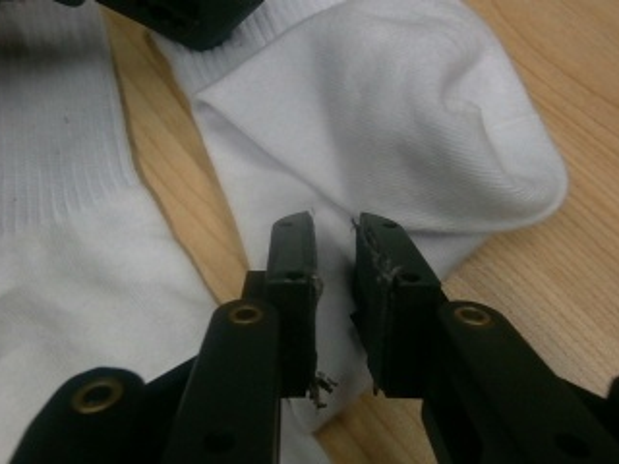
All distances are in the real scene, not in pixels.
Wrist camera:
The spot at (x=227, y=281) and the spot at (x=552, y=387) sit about 0.081 m from each other.
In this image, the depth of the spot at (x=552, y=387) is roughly 0.053 m.
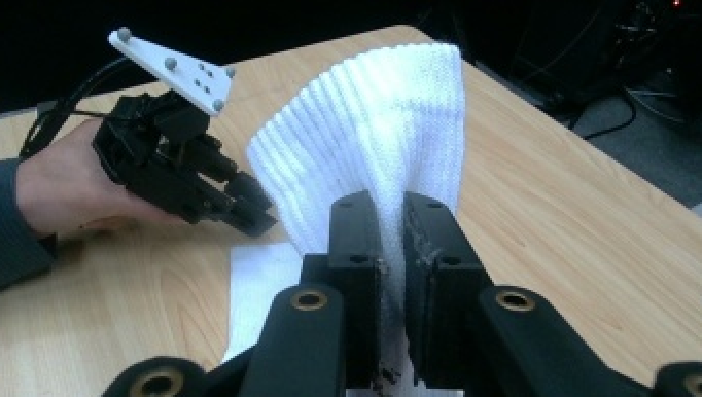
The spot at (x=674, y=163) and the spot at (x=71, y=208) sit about 1.790 m from each other.
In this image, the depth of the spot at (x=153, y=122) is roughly 0.285 m.
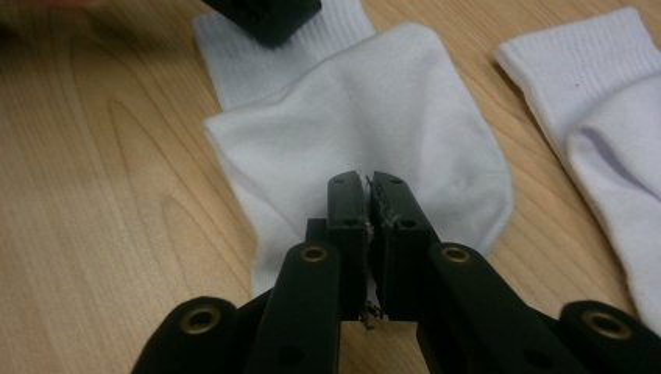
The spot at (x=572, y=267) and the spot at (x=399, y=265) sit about 0.079 m from each other.
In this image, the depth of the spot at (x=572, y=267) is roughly 0.113 m.
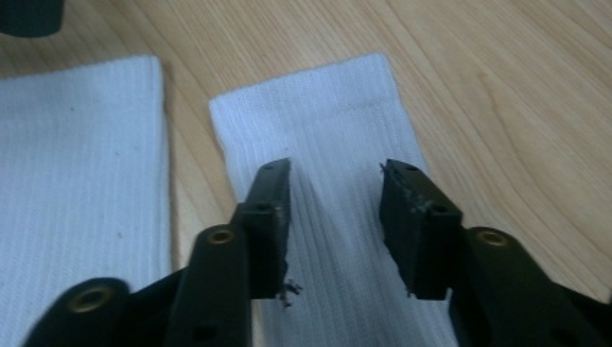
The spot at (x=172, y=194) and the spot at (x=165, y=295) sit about 0.057 m from each other.
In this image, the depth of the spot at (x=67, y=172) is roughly 0.112 m.
